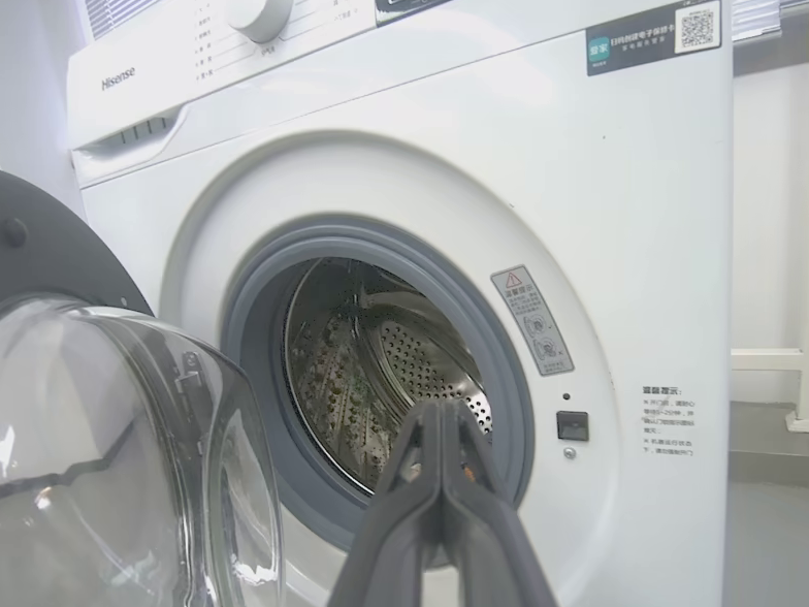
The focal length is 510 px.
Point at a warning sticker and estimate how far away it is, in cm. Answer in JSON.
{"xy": [515, 285], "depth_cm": 34.4}
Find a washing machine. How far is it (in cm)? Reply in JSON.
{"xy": [406, 146], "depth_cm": 33.7}
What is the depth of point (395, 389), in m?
0.787
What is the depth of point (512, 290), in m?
0.347
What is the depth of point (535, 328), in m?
0.347
